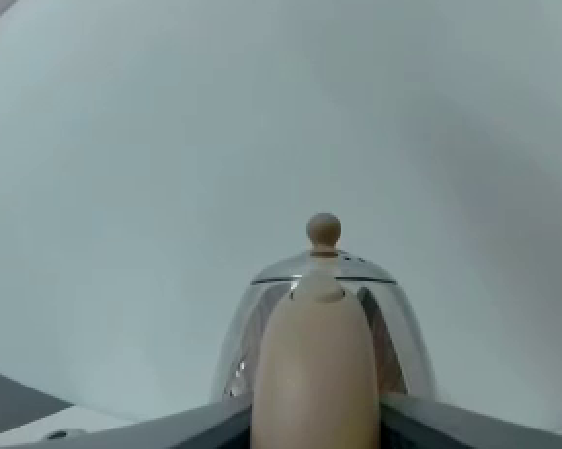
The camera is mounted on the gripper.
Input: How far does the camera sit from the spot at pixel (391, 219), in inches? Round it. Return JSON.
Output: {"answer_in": 12}
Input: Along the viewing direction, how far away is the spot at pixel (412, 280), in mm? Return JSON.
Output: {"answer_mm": 282}
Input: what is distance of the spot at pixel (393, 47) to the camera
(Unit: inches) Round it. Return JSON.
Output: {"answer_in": 13}
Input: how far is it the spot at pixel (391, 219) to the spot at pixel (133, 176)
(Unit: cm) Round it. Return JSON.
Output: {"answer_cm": 37}
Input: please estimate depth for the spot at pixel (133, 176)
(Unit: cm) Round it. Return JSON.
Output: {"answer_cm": 42}
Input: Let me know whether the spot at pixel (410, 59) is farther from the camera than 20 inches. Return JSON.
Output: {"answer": false}
